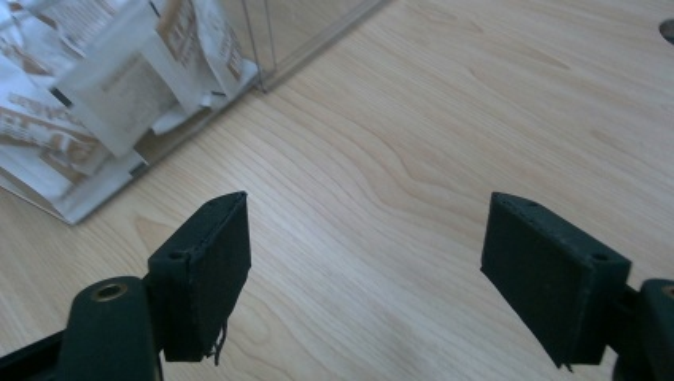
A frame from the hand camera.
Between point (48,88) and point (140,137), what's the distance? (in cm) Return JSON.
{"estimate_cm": 4.8}
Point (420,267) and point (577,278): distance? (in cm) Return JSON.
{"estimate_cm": 11.4}
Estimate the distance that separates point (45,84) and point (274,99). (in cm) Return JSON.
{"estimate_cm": 12.5}
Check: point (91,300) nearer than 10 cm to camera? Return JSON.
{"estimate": true}
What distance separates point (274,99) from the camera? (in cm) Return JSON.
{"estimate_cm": 24.1}
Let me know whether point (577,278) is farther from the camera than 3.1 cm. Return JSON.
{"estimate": true}
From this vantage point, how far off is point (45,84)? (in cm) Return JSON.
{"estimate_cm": 15.4}
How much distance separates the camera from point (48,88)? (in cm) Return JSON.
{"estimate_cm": 14.7}
